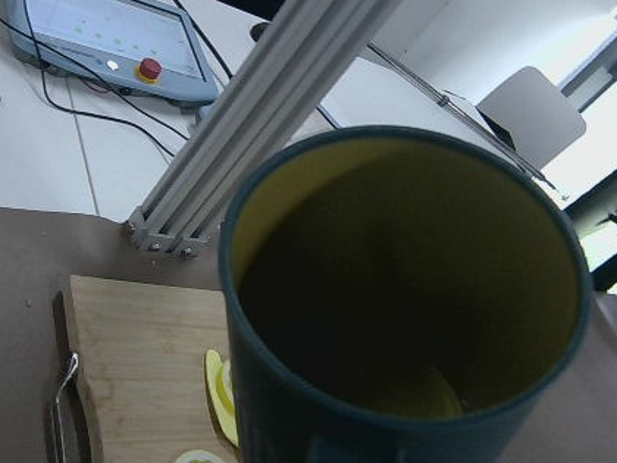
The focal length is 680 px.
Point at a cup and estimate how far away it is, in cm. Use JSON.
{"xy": [407, 288], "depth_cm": 19.3}
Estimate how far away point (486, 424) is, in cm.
12.1
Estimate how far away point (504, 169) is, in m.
0.16
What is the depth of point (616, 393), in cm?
94.4
